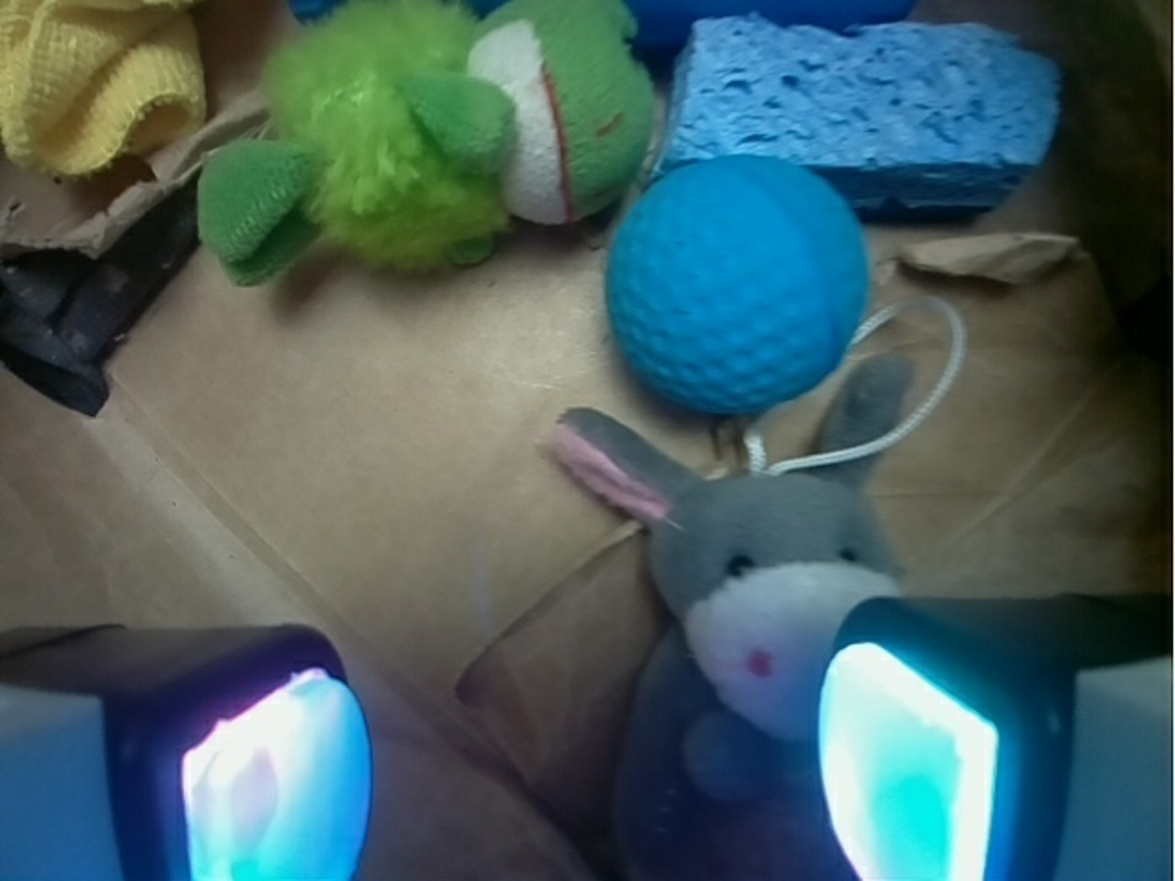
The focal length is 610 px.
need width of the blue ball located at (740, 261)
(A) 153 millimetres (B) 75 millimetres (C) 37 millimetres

C

